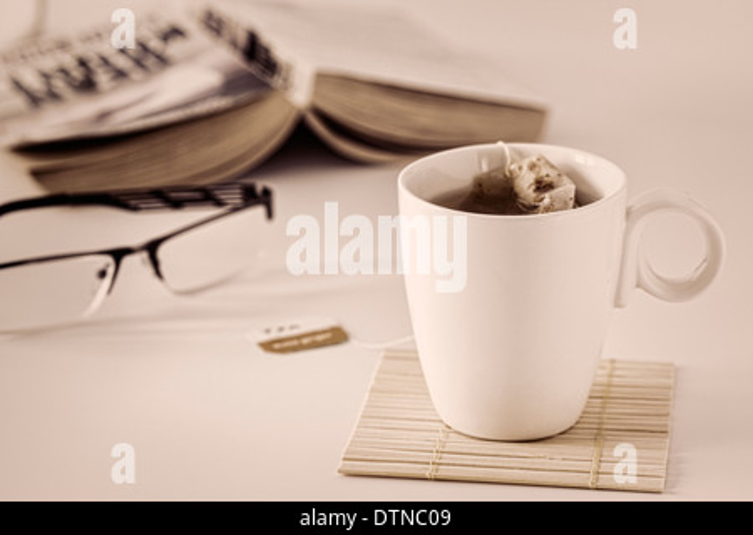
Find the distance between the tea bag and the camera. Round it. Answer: About 79 centimetres.
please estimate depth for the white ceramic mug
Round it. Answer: About 77 centimetres.
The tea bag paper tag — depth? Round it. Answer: About 91 centimetres.
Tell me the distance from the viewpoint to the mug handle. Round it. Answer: About 81 centimetres.
